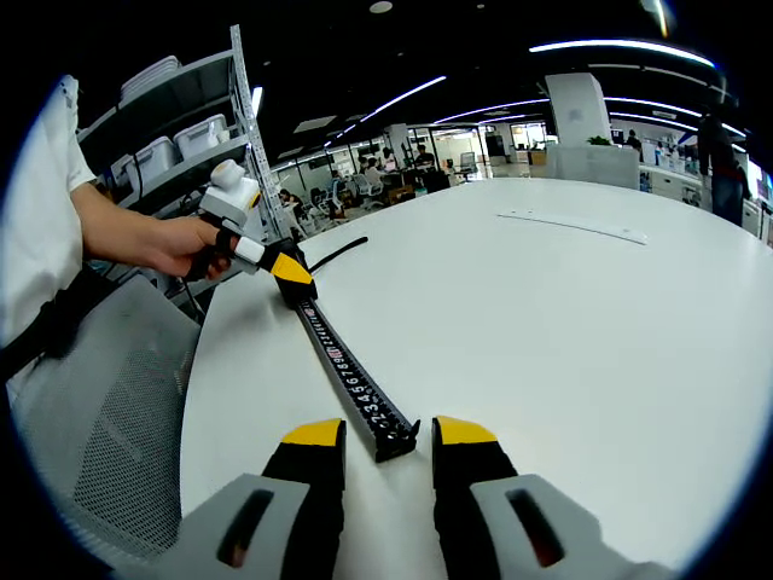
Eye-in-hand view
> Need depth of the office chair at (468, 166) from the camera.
503.6 cm
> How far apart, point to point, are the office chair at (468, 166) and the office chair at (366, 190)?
236.6 cm
